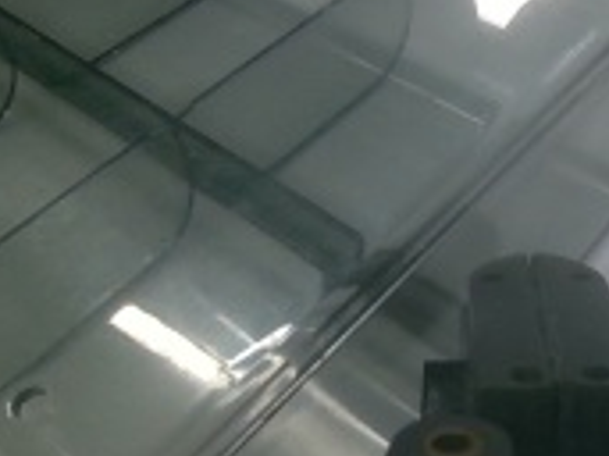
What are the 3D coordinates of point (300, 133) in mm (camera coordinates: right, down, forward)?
(0, -19, 163)

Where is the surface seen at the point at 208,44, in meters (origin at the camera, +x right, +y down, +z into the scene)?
(-0.021, -0.042, 0.190)

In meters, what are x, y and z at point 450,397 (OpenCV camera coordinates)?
(0.016, 0.018, 0.082)

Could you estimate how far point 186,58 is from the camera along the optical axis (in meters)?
0.187

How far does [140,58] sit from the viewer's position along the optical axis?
191 mm

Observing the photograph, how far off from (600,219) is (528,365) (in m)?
0.072

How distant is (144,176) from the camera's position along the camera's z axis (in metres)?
0.168

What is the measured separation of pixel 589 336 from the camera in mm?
79

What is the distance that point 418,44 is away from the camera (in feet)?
0.554

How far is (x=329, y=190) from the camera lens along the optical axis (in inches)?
5.83

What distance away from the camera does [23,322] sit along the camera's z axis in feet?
0.467

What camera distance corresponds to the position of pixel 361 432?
0.106 meters

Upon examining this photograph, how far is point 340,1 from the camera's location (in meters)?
0.185

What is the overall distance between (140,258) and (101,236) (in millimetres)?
10

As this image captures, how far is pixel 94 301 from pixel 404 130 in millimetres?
67
